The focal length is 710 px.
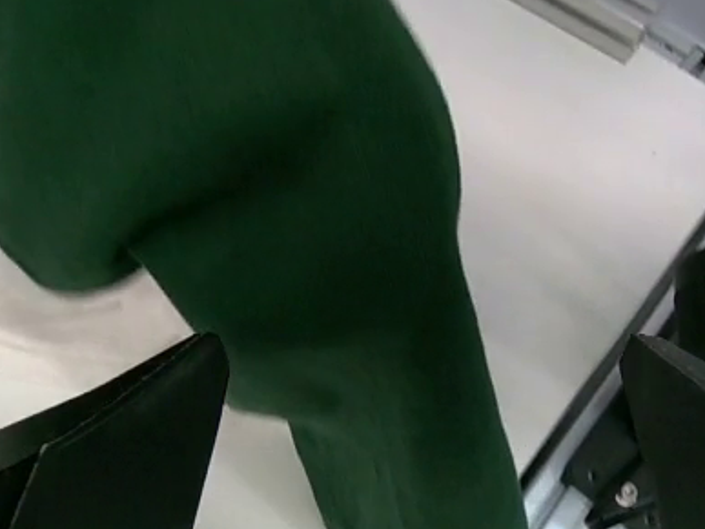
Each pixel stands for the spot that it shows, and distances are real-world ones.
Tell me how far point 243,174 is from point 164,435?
0.047m

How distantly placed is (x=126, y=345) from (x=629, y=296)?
0.319 metres

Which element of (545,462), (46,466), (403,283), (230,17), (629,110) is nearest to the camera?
(46,466)

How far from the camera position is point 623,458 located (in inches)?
15.71

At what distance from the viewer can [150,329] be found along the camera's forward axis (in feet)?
1.453

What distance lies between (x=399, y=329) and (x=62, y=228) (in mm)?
73

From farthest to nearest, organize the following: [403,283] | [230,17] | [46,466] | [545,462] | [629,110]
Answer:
[629,110] → [545,462] → [403,283] → [230,17] → [46,466]

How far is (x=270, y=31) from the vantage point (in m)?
0.108

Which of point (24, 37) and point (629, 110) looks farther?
point (629, 110)

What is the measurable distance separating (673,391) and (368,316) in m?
0.059

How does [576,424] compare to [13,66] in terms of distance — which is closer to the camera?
[13,66]

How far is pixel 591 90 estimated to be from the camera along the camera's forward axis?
0.530 metres

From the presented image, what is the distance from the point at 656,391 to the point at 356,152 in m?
0.074

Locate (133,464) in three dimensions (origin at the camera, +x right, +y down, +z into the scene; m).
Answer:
(-0.033, 0.031, 0.113)

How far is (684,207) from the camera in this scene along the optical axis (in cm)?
48.4

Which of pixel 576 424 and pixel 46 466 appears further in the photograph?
pixel 576 424

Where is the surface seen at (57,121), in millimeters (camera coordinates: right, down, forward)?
(-53, -26, 136)

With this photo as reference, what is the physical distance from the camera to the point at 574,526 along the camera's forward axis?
1.291 ft

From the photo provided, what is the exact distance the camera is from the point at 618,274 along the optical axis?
46.2cm

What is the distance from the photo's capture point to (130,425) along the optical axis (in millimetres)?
111

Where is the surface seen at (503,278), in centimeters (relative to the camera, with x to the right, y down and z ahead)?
(10.0, 0.9, 46.3)

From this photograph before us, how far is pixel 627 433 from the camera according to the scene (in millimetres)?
405

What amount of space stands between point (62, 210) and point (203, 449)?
5.6cm
